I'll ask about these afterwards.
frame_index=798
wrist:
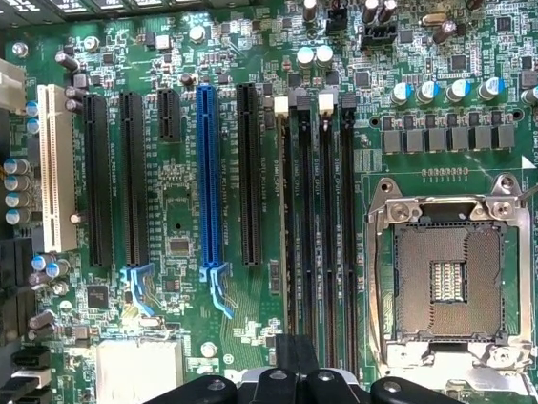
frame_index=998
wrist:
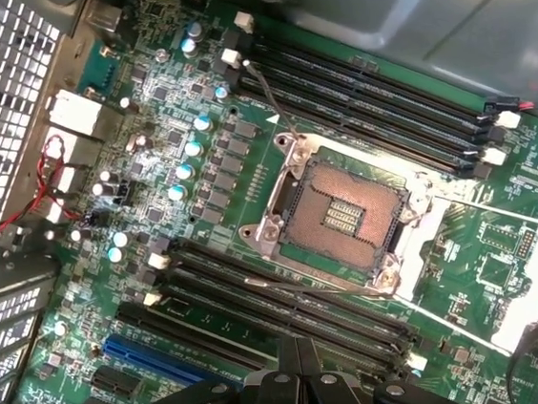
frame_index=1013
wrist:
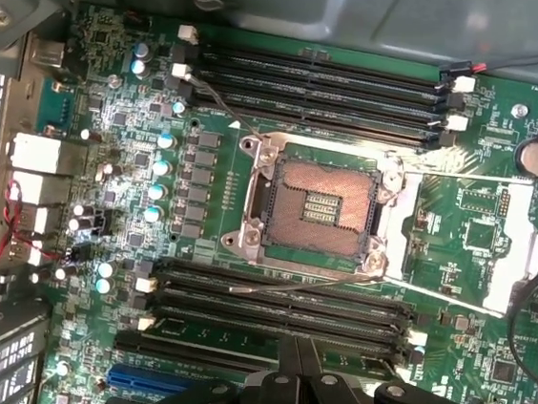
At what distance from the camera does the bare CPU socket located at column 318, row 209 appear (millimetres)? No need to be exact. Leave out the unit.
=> 215
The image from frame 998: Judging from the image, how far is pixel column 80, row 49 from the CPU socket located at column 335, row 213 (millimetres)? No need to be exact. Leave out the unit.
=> 163
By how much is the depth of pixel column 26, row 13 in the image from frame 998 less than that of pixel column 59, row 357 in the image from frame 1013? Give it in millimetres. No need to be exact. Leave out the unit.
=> 63
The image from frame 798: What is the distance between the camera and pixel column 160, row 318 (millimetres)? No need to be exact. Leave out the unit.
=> 200
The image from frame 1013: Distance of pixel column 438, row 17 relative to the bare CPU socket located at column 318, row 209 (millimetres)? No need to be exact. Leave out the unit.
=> 109
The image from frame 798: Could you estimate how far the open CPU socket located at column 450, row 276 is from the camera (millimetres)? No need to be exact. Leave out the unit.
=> 184
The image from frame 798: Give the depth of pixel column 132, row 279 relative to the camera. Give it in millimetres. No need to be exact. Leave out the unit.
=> 185
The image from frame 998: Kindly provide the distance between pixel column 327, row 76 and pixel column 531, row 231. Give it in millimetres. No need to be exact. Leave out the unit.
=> 146
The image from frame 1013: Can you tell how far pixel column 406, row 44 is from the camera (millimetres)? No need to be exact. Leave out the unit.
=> 198
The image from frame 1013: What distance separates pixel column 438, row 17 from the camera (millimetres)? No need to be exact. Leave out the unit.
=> 166
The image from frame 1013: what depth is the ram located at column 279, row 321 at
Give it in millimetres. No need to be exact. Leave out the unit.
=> 214
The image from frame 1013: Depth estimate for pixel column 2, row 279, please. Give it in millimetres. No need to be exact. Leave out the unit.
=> 191
